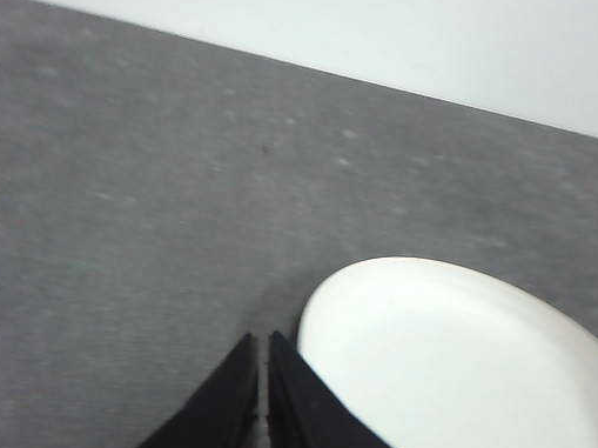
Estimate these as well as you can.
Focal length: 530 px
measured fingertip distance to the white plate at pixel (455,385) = 8.4 in.
